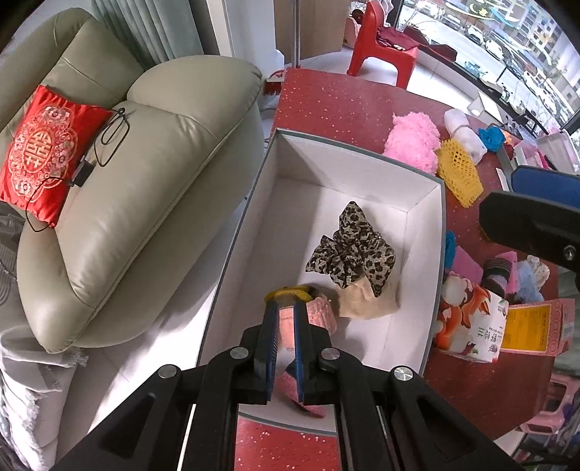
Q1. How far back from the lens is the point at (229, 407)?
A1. About 5.0 centimetres

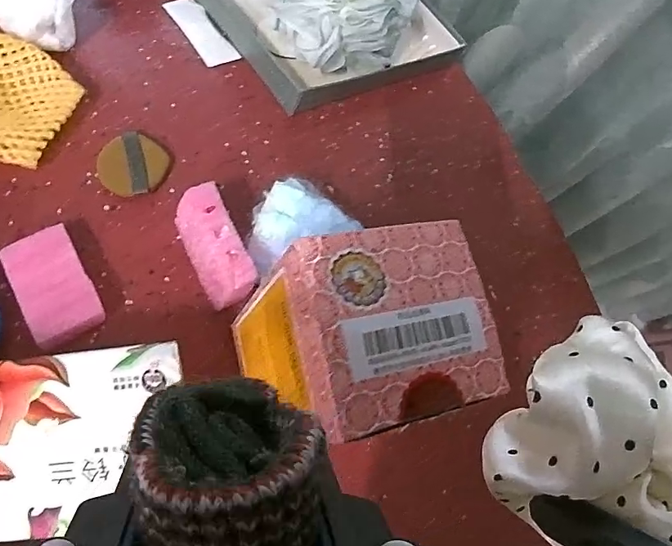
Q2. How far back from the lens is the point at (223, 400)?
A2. About 9.5 centimetres

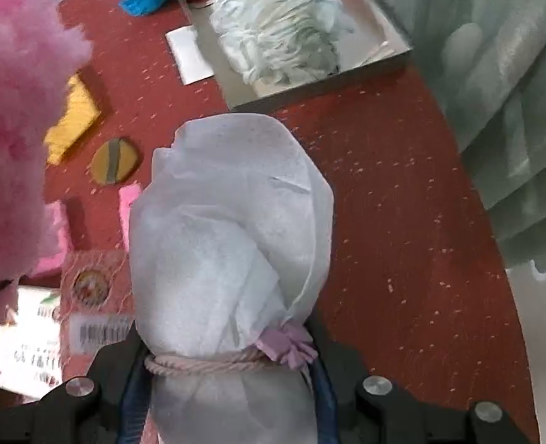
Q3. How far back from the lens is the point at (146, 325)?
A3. About 9.2 centimetres

